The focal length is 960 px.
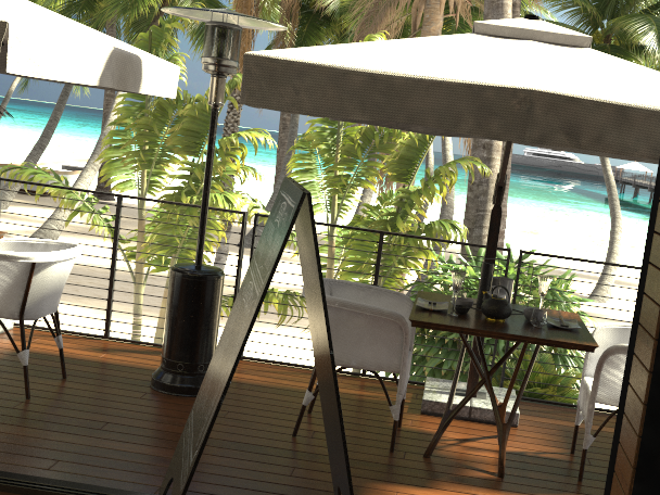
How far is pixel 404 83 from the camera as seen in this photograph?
3901 millimetres

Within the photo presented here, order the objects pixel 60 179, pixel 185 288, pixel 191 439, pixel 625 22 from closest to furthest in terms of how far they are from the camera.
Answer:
pixel 191 439
pixel 185 288
pixel 60 179
pixel 625 22

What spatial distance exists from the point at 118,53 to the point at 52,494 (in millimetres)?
2473

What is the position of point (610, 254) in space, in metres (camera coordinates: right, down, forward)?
(7.81, 0.19, 26.28)

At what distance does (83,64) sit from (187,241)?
20.8 feet

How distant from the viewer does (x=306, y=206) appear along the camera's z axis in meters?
3.38

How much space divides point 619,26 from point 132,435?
1108 inches

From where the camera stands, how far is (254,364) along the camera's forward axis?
21.2 ft

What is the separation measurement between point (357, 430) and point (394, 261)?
563 cm

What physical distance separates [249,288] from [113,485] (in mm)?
1124

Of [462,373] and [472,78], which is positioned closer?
[472,78]

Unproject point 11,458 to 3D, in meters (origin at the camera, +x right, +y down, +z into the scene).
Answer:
(-1.39, 0.93, 4.35)

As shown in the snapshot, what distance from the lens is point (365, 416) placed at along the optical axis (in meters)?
5.55

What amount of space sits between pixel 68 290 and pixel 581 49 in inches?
596

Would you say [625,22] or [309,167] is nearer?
[309,167]

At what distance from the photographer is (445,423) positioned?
500cm

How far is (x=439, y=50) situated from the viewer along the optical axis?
434 cm

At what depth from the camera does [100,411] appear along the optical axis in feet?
16.8

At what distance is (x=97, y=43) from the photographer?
5.07 m

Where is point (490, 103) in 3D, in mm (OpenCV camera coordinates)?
(647, -582, 3860)

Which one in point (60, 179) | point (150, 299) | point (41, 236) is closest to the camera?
point (60, 179)

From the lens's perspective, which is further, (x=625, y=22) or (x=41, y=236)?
(x=625, y=22)

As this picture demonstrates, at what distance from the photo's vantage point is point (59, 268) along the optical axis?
17.2 ft
